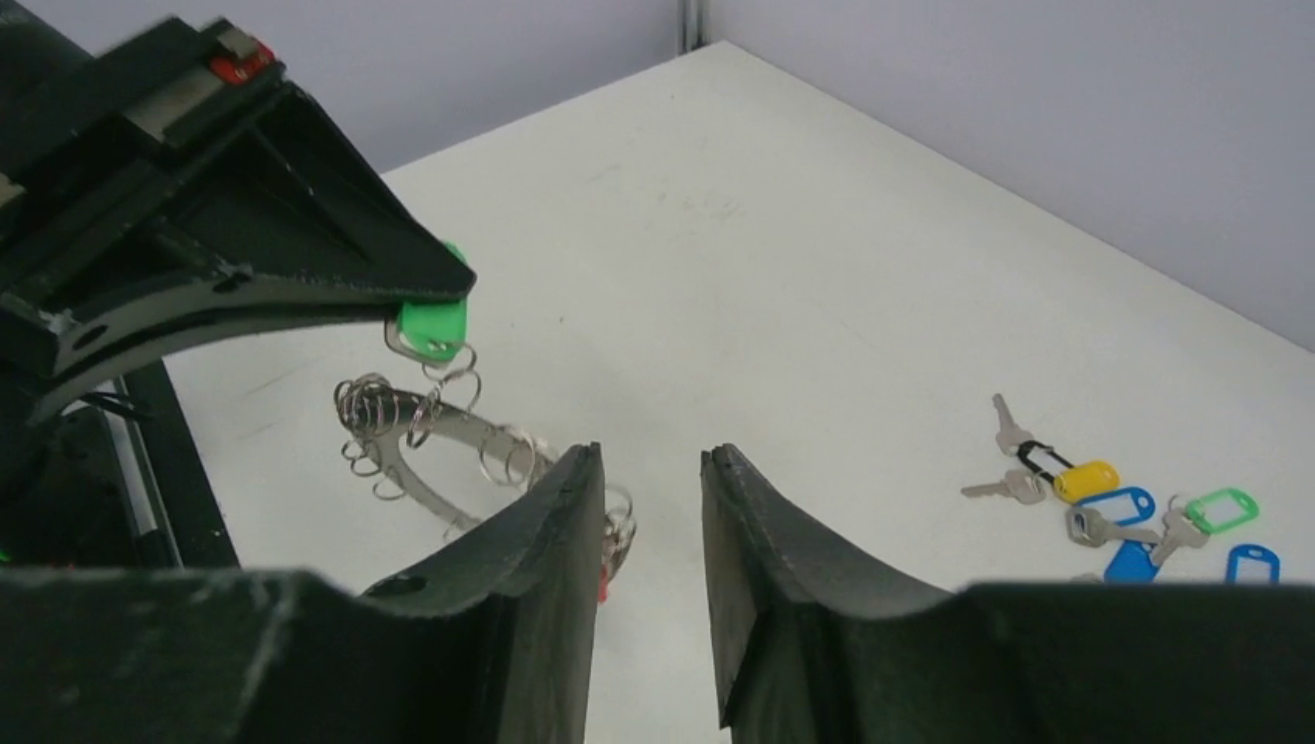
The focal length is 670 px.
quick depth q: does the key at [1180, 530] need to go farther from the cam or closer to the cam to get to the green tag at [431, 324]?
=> closer
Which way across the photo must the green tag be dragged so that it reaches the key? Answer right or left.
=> right
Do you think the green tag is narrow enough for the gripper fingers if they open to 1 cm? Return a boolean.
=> false
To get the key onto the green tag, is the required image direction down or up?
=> up
